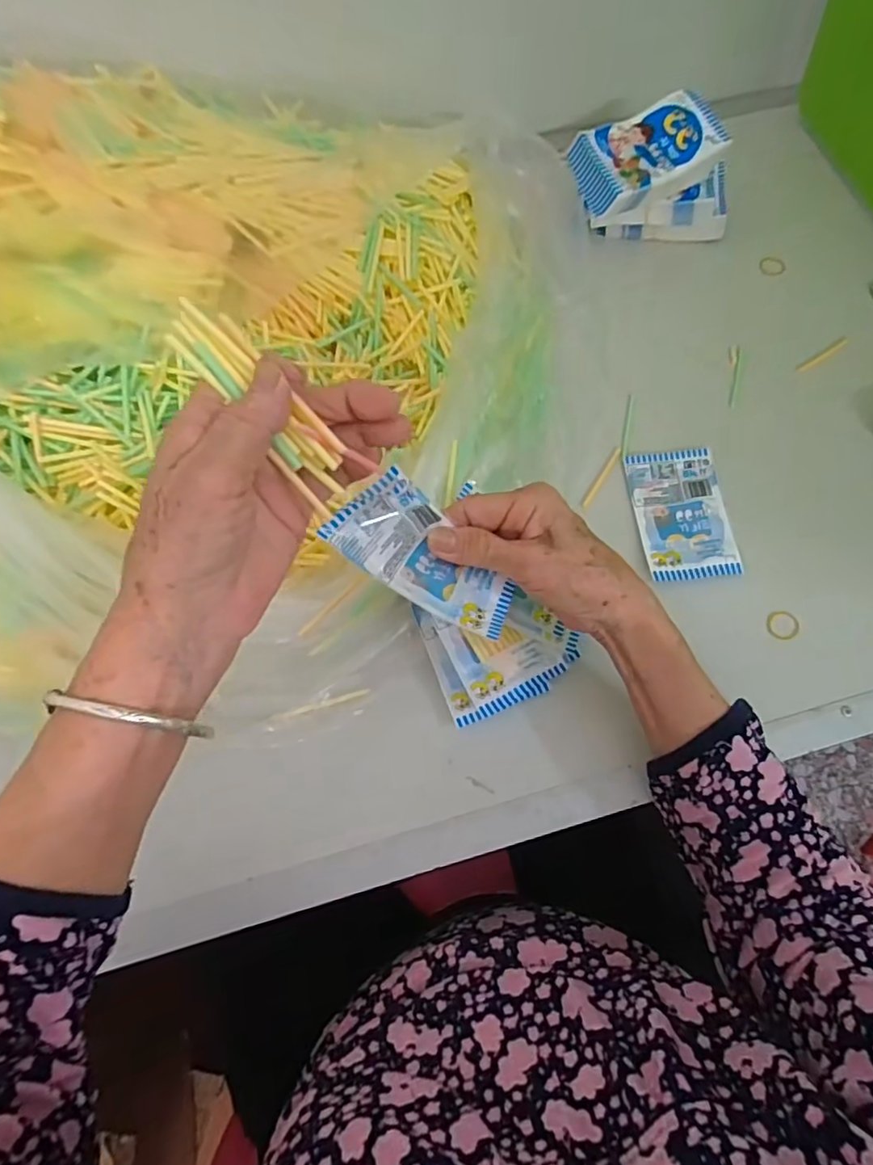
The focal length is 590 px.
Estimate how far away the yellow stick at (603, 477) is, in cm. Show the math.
Edge pixels: (620, 448), (582, 508)
Actual span: about 5.4 cm
Span in pixels = sqrt((620 - 582)^2 + (508 - 448)^2) = 71 px
Depth = focal length * actual span / span in pixels = 590 * 5.4 / 71 = 44.9 cm
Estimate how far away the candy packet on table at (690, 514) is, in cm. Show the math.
Edge pixels: (665, 451), (699, 579)
Actual span: about 9.8 cm
Span in pixels = sqrt((699 - 665)^2 + (579 - 451)^2) = 132 px
Depth = focal length * actual span / span in pixels = 590 * 9.8 / 132 = 43.8 cm
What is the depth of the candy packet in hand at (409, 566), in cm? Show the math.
Edge pixels: (354, 495), (497, 639)
Actual span: about 10.8 cm
Span in pixels = sqrt((497 - 354)^2 + (639 - 495)^2) = 203 px
Depth = focal length * actual span / span in pixels = 590 * 10.8 / 203 = 31.4 cm
